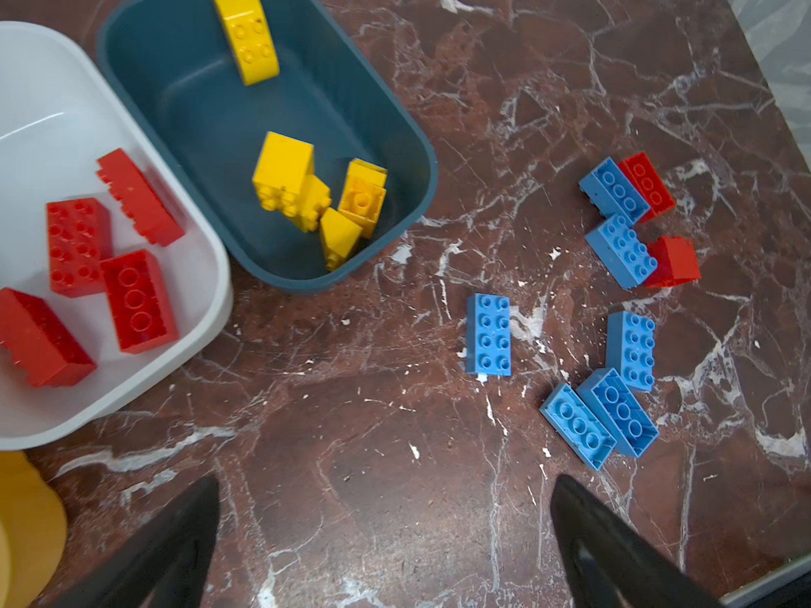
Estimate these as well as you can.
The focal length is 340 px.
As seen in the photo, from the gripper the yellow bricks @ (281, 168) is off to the left.
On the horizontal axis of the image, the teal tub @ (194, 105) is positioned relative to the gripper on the left.
